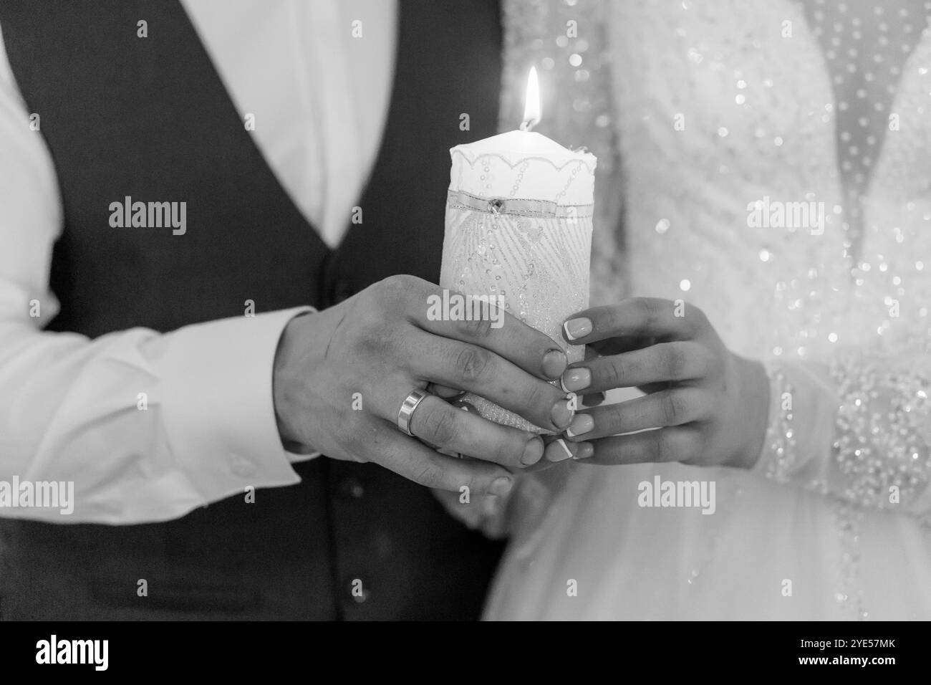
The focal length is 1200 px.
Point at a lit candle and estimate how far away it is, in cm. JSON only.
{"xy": [521, 231], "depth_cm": 50.6}
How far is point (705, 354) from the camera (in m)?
0.577
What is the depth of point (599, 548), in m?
0.728
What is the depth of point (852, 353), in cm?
67.7
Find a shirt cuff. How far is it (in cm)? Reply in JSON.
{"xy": [226, 403], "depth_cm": 63.3}
